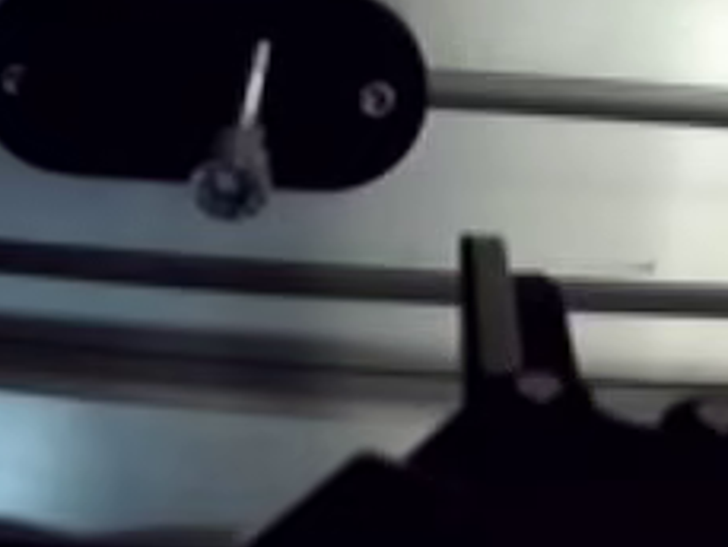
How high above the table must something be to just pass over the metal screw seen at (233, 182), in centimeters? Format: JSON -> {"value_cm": 5}
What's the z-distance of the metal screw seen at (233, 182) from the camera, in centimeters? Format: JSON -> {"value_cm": 23}
